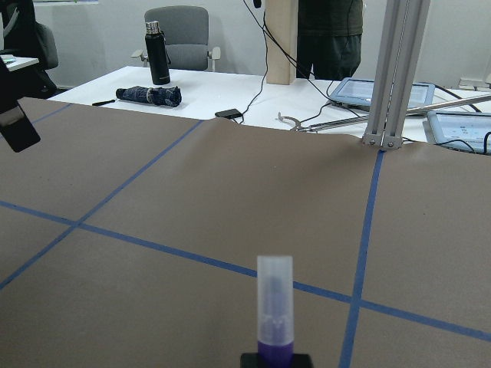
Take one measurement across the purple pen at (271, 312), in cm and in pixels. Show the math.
Actual size ~ 1.6 cm
Opposite edges: (258, 312), (292, 312)
Size in the image = 292 - 258 = 34 px
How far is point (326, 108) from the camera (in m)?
1.121
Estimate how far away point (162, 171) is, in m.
0.641
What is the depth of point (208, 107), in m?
1.174
